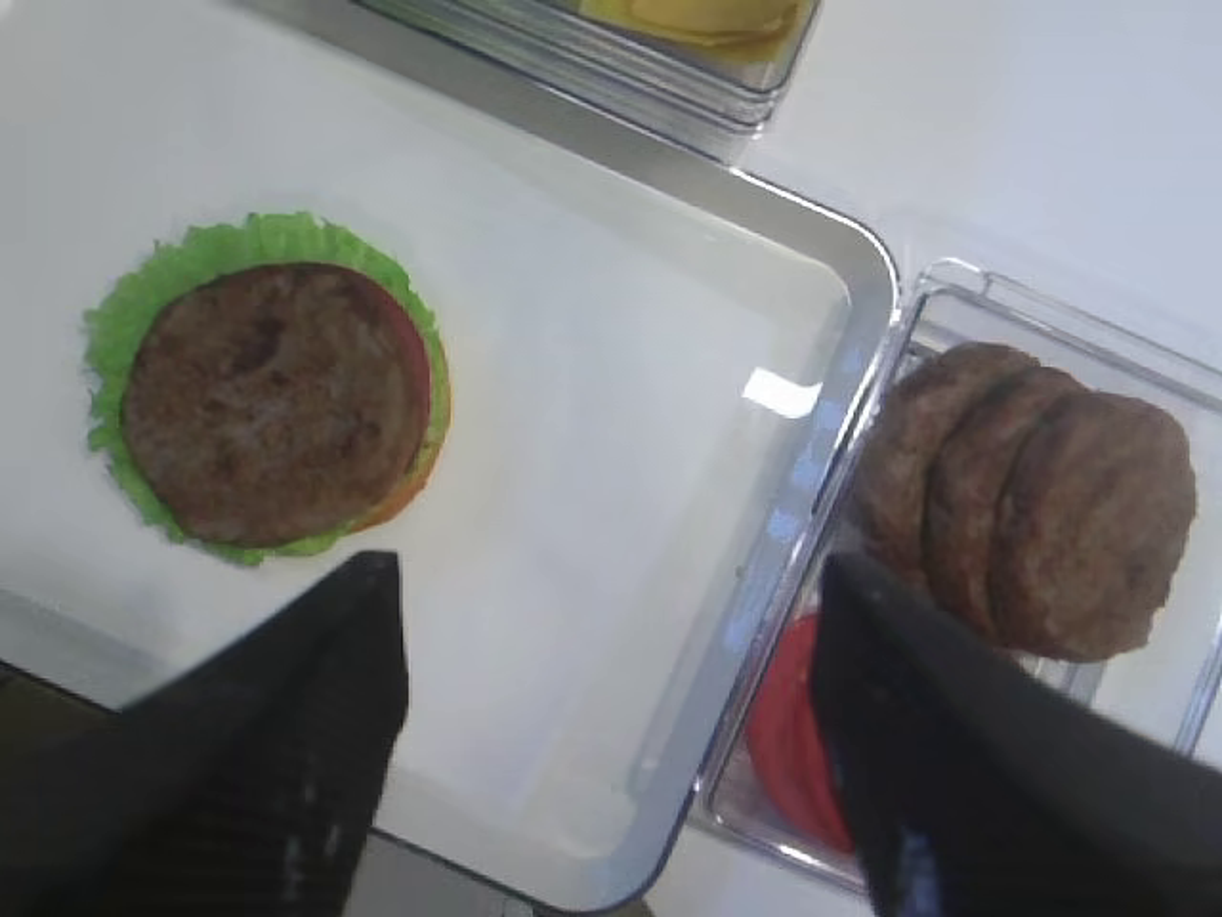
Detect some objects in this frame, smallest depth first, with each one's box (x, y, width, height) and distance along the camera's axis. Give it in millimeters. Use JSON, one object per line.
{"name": "brown burger patty", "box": [853, 344, 184, 241], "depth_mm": 282}
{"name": "brown burger patty", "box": [924, 367, 159, 271], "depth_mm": 282}
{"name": "brown burger patty", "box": [989, 392, 208, 269], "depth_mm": 294}
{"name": "brown burger patty", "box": [122, 264, 306, 284], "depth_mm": 299}
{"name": "red tomato slice", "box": [747, 617, 106, 235], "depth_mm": 302}
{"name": "yellow cheese slice", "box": [579, 0, 229, 63], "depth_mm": 304}
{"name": "clear plastic container", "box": [361, 0, 458, 159], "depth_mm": 310}
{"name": "green lettuce leaf", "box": [86, 212, 363, 353], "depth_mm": 315}
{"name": "clear plastic container", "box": [693, 260, 529, 630], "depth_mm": 343}
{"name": "white metal tray", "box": [0, 0, 895, 909], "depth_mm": 343}

